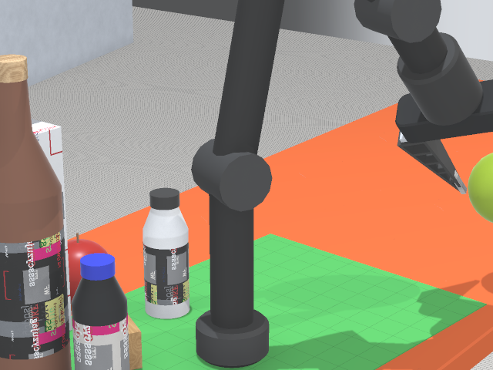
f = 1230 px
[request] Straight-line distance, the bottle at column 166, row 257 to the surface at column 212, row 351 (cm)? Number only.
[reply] 12.7
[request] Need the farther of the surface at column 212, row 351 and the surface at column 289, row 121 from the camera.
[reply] surface at column 289, row 121
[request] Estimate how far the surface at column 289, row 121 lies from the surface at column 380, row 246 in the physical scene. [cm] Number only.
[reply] 347.6
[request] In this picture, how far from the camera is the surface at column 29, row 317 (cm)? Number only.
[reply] 106.4
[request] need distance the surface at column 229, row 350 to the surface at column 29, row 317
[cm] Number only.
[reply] 19.1
